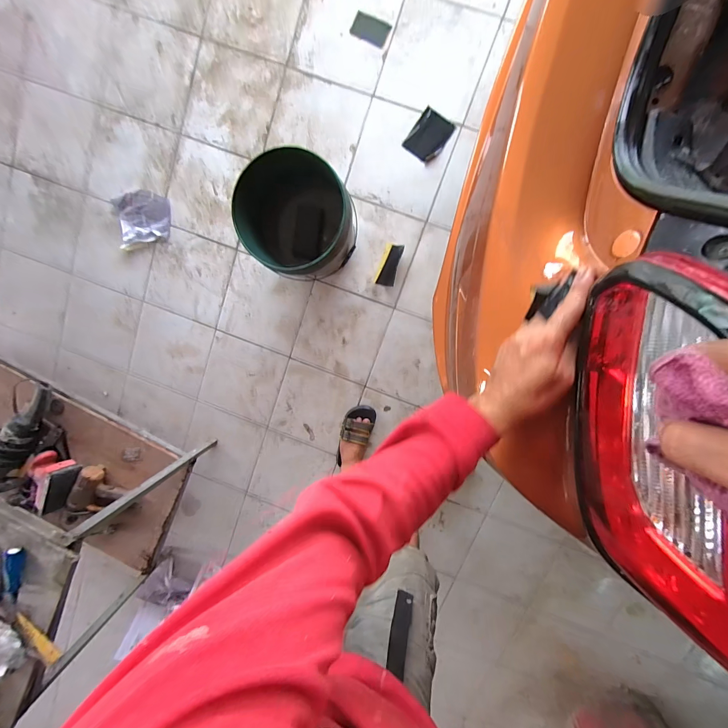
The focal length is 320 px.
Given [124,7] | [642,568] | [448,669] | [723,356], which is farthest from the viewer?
[448,669]

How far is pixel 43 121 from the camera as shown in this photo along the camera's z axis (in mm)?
1118

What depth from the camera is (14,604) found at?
0.728 meters

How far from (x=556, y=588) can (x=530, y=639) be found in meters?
0.265

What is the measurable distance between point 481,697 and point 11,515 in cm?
183.1

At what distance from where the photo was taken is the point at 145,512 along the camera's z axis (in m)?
1.187

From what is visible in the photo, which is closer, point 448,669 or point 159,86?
point 159,86

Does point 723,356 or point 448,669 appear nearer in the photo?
point 723,356

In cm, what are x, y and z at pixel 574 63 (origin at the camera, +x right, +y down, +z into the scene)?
(25.8, -36.9, 39.7)

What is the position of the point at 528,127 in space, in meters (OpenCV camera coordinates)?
(0.218, -0.312, 0.428)

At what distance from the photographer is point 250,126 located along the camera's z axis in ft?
3.557

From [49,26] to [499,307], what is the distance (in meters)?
1.788

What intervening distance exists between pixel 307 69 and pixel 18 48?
1039mm

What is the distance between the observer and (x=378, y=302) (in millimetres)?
1132

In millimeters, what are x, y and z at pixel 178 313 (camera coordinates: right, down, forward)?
(-699, -192, 1222)

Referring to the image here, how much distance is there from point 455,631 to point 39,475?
1661 mm

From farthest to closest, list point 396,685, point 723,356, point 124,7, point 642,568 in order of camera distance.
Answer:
point 124,7 > point 396,685 > point 642,568 > point 723,356

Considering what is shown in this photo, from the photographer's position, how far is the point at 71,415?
3.909 ft

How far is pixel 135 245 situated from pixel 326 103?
2.767 feet

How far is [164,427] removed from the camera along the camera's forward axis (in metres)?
1.324

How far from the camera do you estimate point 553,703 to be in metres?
1.329

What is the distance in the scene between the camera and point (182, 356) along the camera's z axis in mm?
1264

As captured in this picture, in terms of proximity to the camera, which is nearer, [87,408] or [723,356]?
[723,356]
